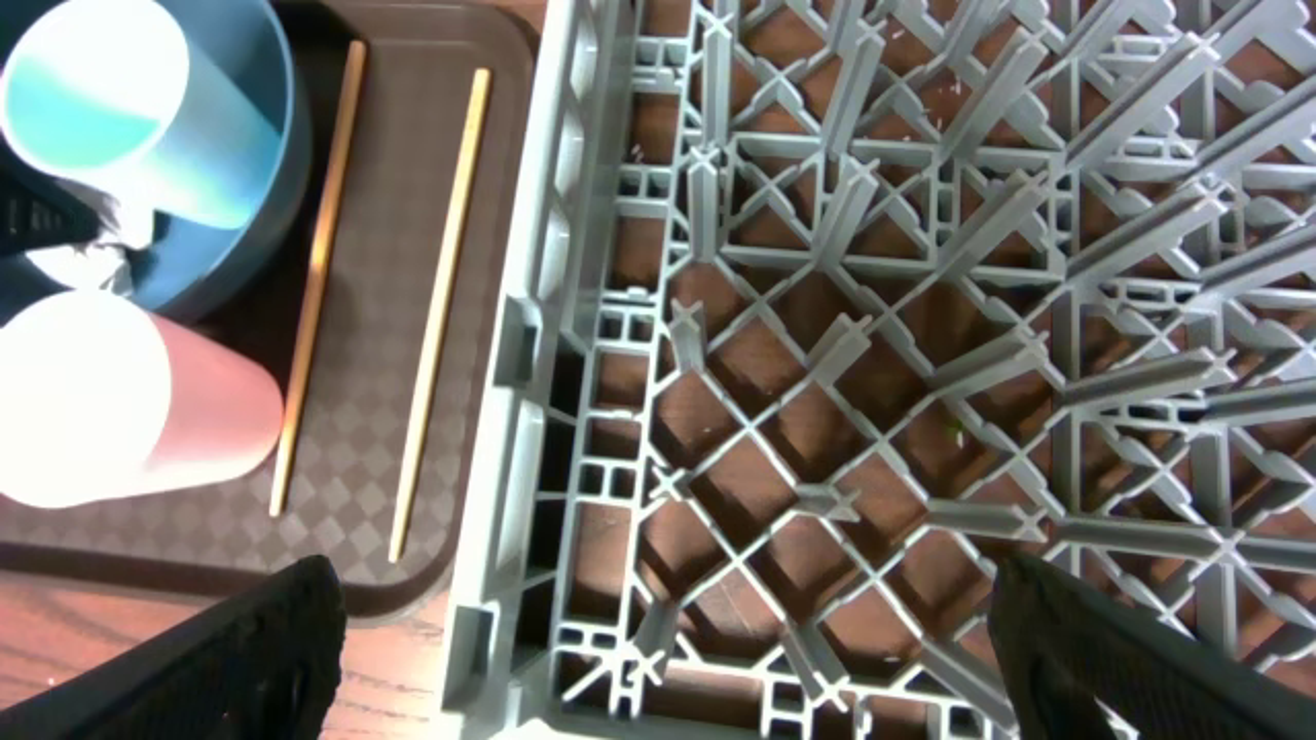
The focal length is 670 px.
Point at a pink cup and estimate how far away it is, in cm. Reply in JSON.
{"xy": [138, 408], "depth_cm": 22.7}
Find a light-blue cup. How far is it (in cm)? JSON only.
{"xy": [130, 120], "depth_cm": 28.2}
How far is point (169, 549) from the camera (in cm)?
30.4
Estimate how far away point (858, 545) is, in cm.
28.1
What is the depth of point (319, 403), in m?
0.310
